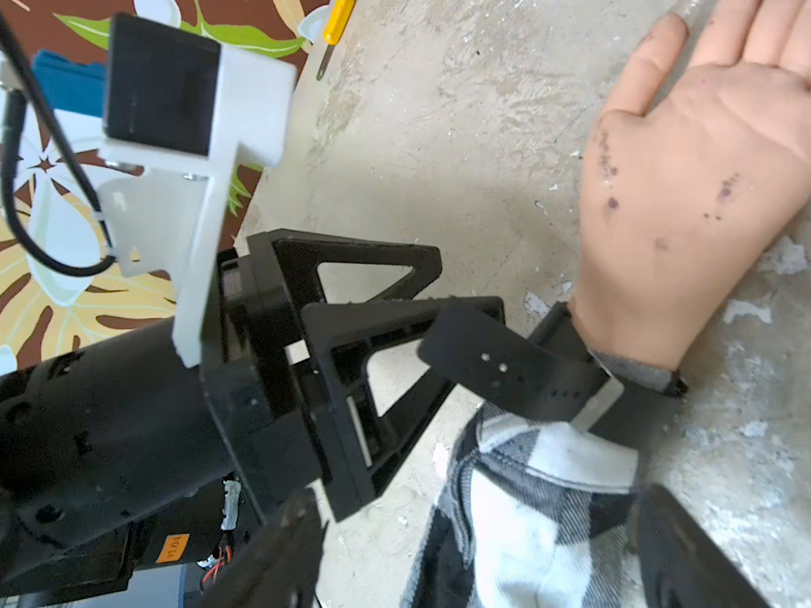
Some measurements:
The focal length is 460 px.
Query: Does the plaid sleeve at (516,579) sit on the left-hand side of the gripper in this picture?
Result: no
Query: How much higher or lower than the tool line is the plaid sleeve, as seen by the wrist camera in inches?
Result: down 2.8
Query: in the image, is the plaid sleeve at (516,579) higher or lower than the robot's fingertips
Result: lower
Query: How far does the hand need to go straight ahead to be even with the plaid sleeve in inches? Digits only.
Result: 1.1
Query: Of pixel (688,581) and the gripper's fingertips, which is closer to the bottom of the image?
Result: pixel (688,581)
